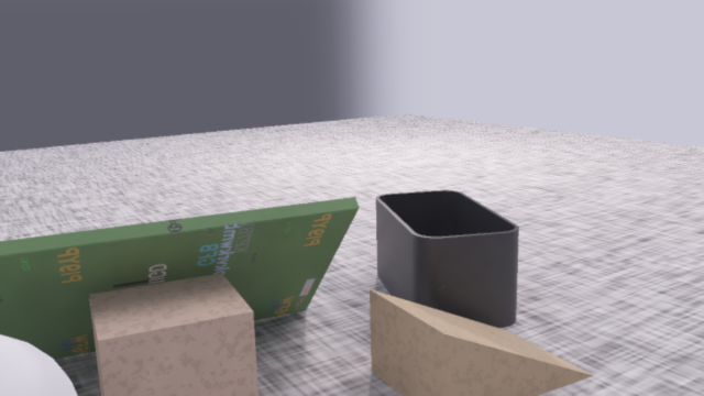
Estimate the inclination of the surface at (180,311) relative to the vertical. About 90 degrees.
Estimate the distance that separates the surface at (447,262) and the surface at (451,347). About 0.090 m.
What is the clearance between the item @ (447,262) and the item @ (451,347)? About 0.005 m.
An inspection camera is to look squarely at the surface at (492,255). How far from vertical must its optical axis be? About 90 degrees.
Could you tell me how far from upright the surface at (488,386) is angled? About 0 degrees.
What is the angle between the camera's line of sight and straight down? About 77 degrees.
